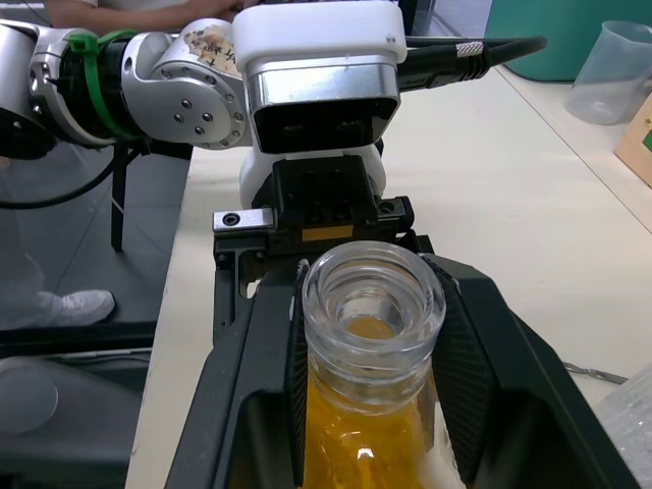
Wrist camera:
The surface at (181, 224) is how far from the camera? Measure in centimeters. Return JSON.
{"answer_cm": 31.1}
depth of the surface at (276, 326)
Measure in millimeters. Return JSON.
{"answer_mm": 67}
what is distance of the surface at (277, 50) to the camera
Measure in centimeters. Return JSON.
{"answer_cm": 9.7}
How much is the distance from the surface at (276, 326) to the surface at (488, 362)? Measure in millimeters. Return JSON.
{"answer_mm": 34}
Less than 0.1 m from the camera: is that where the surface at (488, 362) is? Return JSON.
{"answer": true}
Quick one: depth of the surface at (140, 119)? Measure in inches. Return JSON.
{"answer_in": 8.5}
